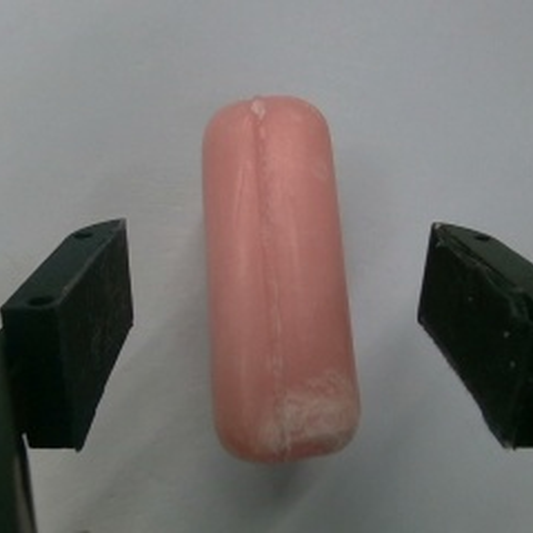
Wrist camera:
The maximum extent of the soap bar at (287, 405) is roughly 0.077 m.
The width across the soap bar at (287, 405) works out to 0.029 m.
